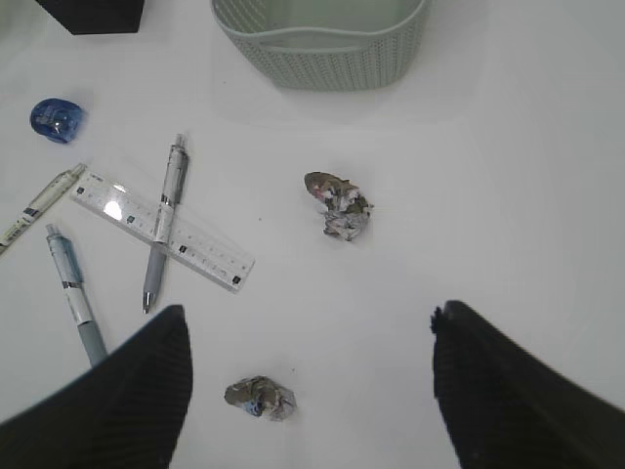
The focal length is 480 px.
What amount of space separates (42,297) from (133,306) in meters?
0.083

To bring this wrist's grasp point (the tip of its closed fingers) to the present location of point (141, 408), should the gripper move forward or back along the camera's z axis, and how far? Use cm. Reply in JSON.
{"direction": "back", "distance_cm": 3.4}

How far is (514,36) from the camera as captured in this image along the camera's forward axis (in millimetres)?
376

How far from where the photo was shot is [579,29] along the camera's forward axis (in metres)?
0.366

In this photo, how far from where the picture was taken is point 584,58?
14.19 inches

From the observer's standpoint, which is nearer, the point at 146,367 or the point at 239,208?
the point at 146,367

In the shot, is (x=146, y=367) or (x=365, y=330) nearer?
(x=146, y=367)

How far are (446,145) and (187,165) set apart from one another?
0.698 ft

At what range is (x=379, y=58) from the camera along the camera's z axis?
0.328 metres

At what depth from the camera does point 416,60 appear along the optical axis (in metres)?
0.389

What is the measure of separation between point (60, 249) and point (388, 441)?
29.6 centimetres

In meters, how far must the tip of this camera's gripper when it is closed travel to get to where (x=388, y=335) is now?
0.233

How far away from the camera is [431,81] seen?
382 mm

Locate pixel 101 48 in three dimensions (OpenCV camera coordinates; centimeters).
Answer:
(-20.3, -15.9, 46.0)

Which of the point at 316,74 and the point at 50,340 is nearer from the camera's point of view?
the point at 316,74

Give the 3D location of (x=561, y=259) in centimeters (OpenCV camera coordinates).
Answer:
(16.8, 3.0, 32.9)

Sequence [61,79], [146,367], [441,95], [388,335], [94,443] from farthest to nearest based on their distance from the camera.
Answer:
[61,79] > [441,95] > [388,335] > [146,367] > [94,443]

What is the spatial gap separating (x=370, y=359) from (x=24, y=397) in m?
0.276

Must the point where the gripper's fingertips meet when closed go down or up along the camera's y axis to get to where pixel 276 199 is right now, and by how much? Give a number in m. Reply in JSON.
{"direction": "up", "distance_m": 0.038}

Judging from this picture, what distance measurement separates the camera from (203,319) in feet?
1.215

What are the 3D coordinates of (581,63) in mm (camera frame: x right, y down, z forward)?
(199, -114, 360)

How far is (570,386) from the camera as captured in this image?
8.1 centimetres

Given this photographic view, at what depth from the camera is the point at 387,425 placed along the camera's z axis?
325 mm

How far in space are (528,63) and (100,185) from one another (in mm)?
353

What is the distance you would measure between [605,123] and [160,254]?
0.347 m

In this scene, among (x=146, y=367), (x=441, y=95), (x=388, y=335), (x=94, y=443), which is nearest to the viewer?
(x=94, y=443)

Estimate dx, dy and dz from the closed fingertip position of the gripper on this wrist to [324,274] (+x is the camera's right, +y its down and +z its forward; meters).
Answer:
(0.009, 0.018, 0.239)
